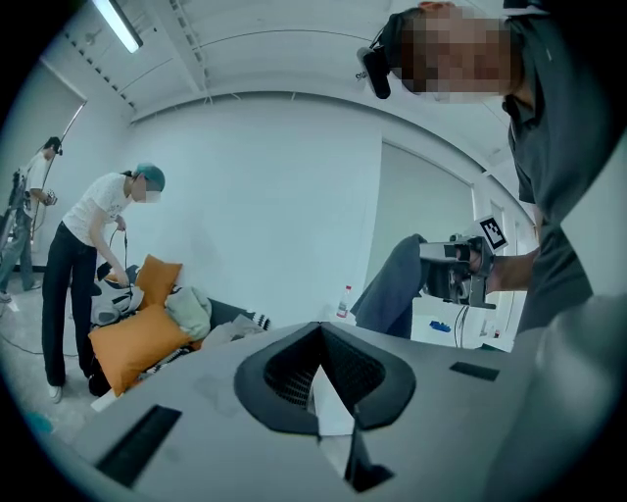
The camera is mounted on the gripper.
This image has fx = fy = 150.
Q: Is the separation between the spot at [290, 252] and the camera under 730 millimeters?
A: no
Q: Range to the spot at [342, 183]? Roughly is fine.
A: approximately 1100 millimeters
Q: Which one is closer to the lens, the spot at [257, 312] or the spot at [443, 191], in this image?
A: the spot at [257, 312]
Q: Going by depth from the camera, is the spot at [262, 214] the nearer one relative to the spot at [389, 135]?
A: yes
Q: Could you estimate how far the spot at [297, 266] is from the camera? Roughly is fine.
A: approximately 1018 millimeters
